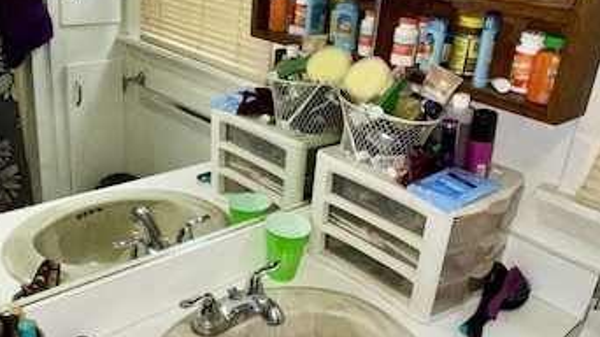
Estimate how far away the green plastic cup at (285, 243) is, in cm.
114.3
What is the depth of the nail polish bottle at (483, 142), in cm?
109.1
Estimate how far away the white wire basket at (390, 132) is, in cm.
108.6
